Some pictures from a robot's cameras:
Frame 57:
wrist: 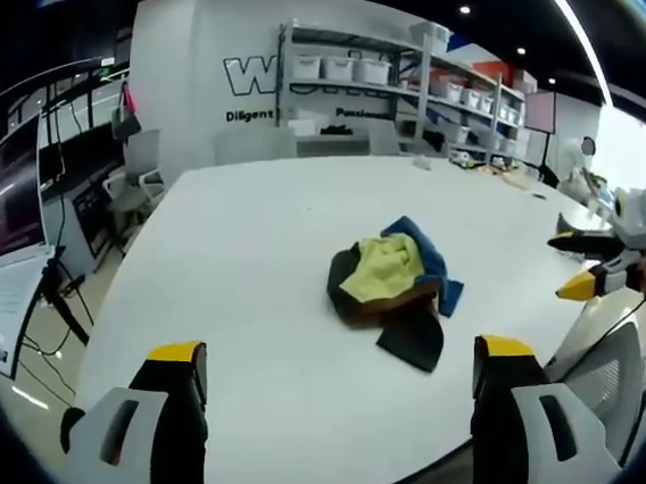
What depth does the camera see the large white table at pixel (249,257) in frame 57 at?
It's 45.1 cm away.
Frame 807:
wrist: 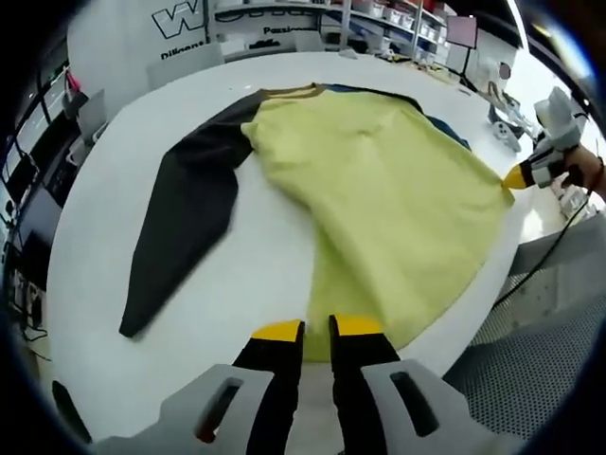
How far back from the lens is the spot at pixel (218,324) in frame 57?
The camera is 31.2 cm from the spot at pixel (218,324) in frame 57.
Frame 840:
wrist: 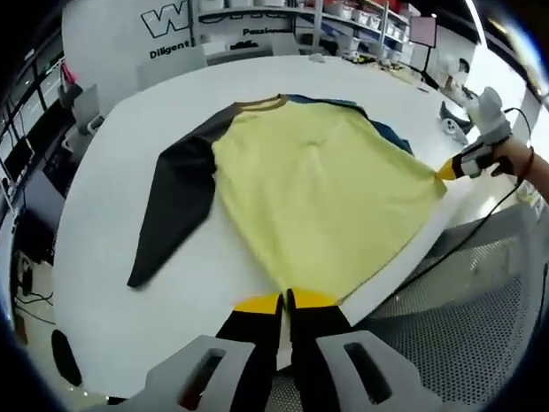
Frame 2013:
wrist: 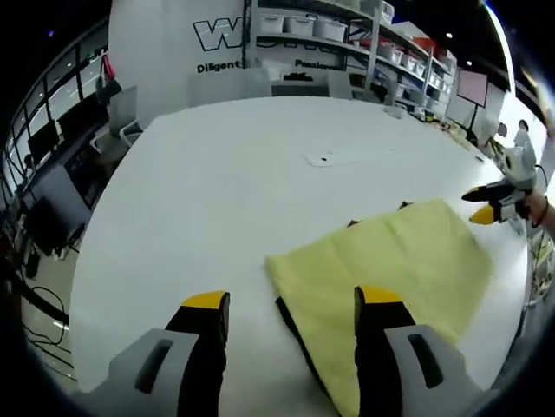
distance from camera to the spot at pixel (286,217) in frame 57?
The spot at pixel (286,217) in frame 57 sits about 59.1 cm away.
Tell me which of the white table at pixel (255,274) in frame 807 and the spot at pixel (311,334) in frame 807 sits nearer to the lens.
Looks like the spot at pixel (311,334) in frame 807.
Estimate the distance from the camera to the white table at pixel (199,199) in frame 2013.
Maybe 25.2 cm.
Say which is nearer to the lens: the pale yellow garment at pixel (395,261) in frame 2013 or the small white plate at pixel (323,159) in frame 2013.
It's the pale yellow garment.
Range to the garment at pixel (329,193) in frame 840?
Estimated at 24.3 cm.
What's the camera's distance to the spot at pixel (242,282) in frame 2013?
I'd estimate 17.1 cm.
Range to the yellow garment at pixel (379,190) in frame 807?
Looks like 18.6 cm.
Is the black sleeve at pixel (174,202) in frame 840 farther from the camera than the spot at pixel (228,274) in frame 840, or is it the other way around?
The black sleeve at pixel (174,202) in frame 840, by depth.
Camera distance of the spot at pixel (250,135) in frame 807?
22.2 cm or so.
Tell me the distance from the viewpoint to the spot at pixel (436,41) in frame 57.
Depth: 182.2 cm.
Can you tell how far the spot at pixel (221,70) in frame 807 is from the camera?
The camera is 55.7 cm from the spot at pixel (221,70) in frame 807.
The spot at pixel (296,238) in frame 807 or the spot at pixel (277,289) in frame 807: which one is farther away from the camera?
The spot at pixel (296,238) in frame 807.
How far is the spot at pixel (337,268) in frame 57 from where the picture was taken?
Roughly 37.5 cm from the viewpoint.
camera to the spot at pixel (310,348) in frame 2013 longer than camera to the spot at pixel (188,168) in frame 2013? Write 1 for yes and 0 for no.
0
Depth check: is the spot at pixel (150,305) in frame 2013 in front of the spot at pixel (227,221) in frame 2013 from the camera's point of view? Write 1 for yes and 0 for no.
1
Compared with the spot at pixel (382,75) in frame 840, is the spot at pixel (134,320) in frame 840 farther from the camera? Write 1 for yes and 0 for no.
0
